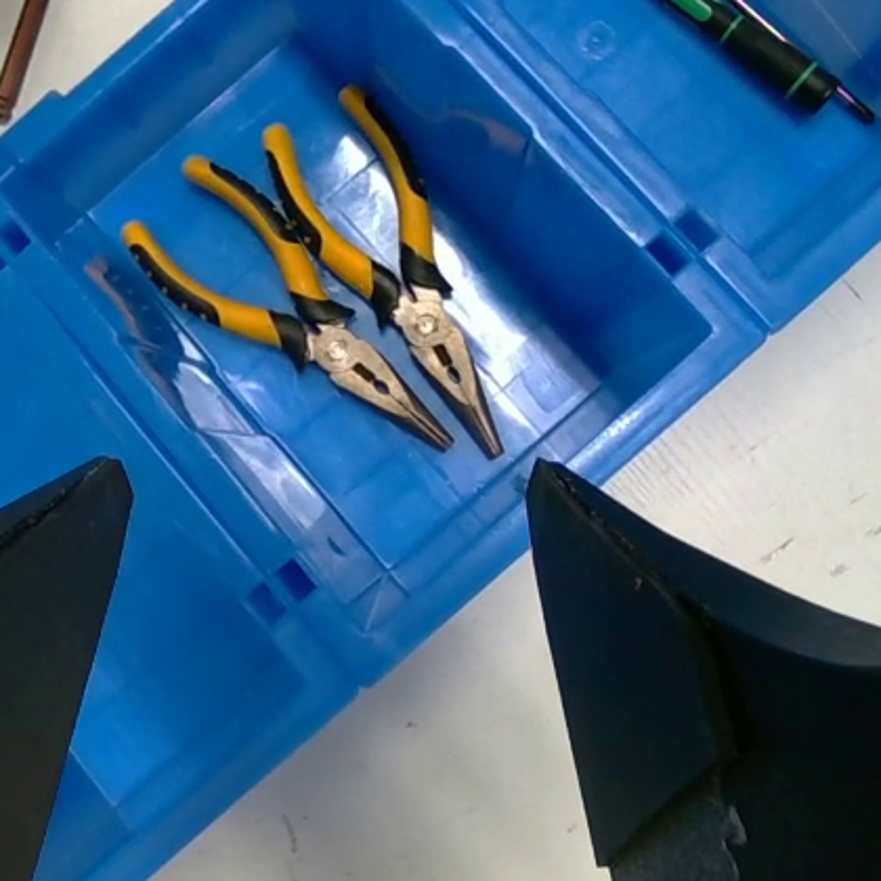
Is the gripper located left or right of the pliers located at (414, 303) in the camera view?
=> left
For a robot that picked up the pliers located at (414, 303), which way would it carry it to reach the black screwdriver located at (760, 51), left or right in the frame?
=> right
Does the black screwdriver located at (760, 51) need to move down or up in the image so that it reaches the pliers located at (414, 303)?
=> down
